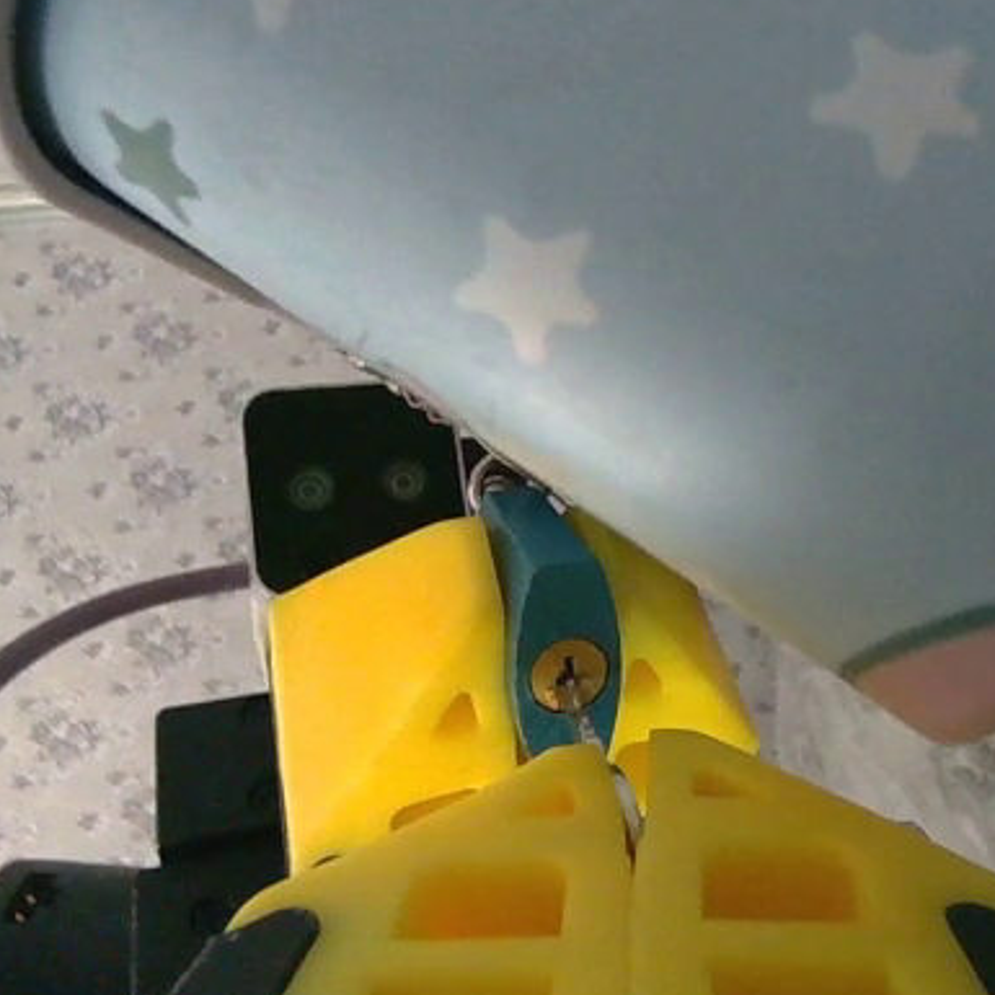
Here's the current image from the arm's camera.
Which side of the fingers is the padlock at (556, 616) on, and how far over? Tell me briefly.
Estimate: 7 millimeters to the left.

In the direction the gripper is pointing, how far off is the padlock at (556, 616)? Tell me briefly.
Around 13 millimeters to go.

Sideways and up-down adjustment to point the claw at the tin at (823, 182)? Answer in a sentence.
8 millimeters to the right and 62 millimeters up should do it.

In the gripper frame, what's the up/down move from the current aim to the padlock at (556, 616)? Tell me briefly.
Move 11 millimeters up.

